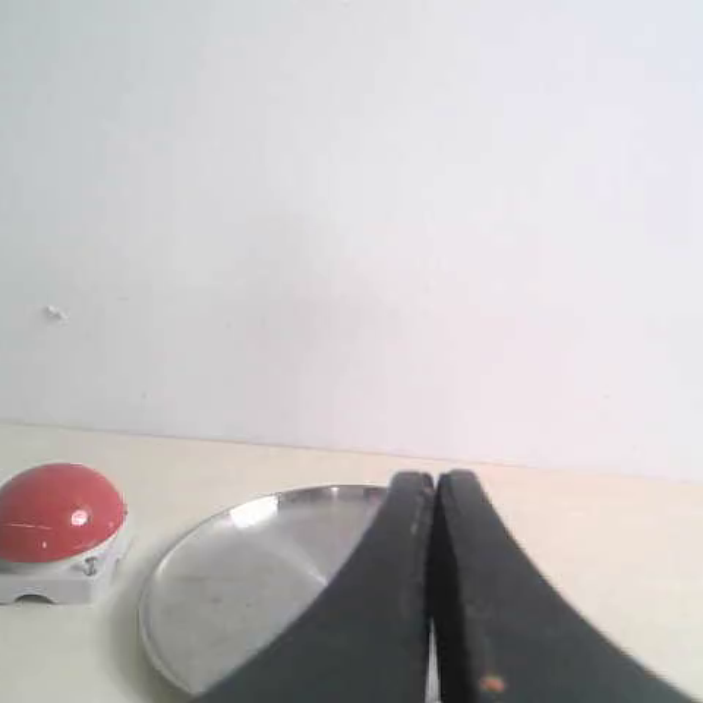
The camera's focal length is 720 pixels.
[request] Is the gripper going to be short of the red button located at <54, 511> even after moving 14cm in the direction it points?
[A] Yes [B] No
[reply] [A] Yes
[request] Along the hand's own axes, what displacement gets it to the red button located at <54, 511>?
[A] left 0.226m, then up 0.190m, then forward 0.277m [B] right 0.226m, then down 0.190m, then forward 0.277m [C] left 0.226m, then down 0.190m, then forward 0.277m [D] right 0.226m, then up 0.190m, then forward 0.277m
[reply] [C] left 0.226m, then down 0.190m, then forward 0.277m
